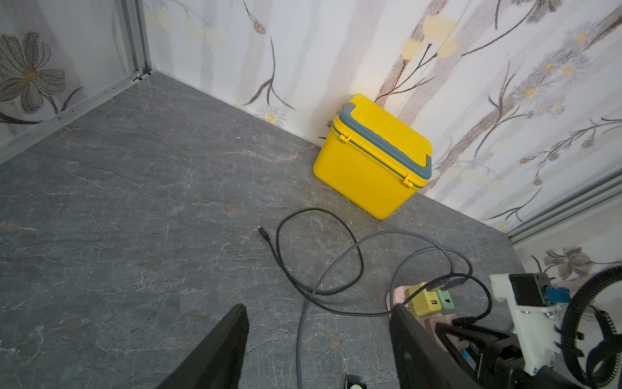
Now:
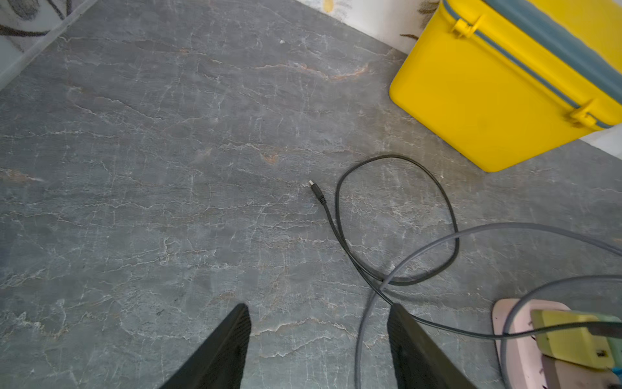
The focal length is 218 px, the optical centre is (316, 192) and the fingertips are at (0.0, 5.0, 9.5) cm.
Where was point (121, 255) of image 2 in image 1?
[102, 286]
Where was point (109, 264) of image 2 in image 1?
[91, 293]
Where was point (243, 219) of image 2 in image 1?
[208, 254]
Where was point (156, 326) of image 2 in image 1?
[129, 342]
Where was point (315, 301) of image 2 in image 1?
[264, 312]
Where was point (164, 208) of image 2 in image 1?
[143, 248]
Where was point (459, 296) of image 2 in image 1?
[368, 301]
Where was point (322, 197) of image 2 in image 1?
[267, 237]
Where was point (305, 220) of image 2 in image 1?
[256, 253]
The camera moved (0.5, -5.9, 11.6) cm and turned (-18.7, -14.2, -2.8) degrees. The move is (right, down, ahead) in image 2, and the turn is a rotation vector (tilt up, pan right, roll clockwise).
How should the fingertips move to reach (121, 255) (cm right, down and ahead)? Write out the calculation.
Match in image 1: (102, 286)
Lens distortion: small
Without the rotation = (102, 286) rotated by (18.7, 14.2, 2.8) degrees = (196, 194)
Disparity in x = 196 - 121 = 75 px
Pixels from centre = 196 - 316 = -120 px
Depth = (focal length * move right - pixels from centre * move ahead) / disparity = (218 * 0.5 - (-120) * 11.6) / 75 = (109 - (-1392)) / 75 = 1501 / 75 = 20.0 cm
Right of the camera: about -18.0 cm
Down from the camera: about 5.5 cm
From the fingertips = (right, down, depth) - fingertips = (-18.0, 5.5, 20.0) - (0.0, 5.0, 9.5) = (-18.0, 0.5, 10.5) cm
Between the fingers? no
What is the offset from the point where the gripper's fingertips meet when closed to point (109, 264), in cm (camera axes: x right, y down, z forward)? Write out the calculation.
Match in image 1: (91, 293)
Lens distortion: small
Without the rotation = (91, 293) rotated by (18.7, 14.2, 2.8) degrees = (190, 198)
Disparity in x = 190 - 109 = 81 px
Pixels from centre = 190 - 316 = -126 px
Depth = (focal length * move right - pixels from centre * move ahead) / disparity = (218 * 0.5 - (-126) * 11.6) / 81 = (109 - (-1461.6)) / 81 = 1570.6 / 81 = 19.4 cm
Right of the camera: about -18.5 cm
Down from the camera: about 6.0 cm
From the fingertips = (right, down, depth) - fingertips = (-18.5, 6.0, 19.4) - (0.0, 5.0, 9.5) = (-18.5, 1.0, 9.9) cm
Between the fingers? no
